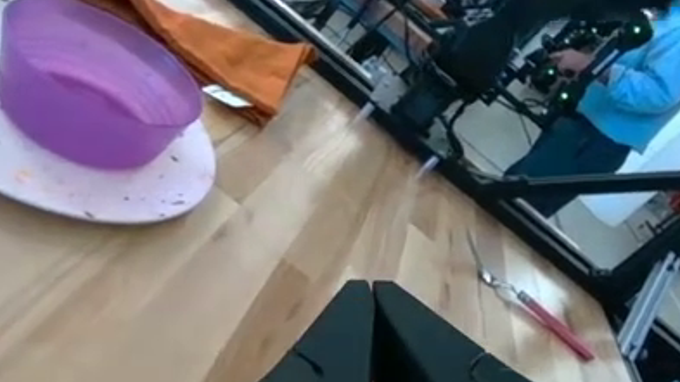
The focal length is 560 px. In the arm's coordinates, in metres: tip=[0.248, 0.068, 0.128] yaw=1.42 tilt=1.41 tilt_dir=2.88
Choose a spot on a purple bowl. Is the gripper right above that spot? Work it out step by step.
Purple bowl: at (70, 95)
Where the gripper would land: below the picture
Gap right in the picture ~ -0.103 m
Gap up in the picture ~ 0.187 m
Picture right, in the arm's axes = (cos(yaw), sin(yaw)) = (cos(1.42), sin(1.42)) = (0.150, 0.989)
Picture up, in the arm's axes = (-sin(yaw), cos(yaw)) = (-0.989, 0.150)
Move = gap right * picture right + gap up * picture up = -0.103 * (0.150, 0.989) + 0.187 * (-0.989, 0.150) = (-0.200, -0.074) m
Goal = tip + move = (0.248, 0.068) + (-0.200, -0.074) = (0.048, -0.006) m
Length of the move = sqrt((-0.200)**2 + (-0.074)**2) = 0.213 m
Lined up (within 0.02 m)? 0.213 >= 0.02, so no
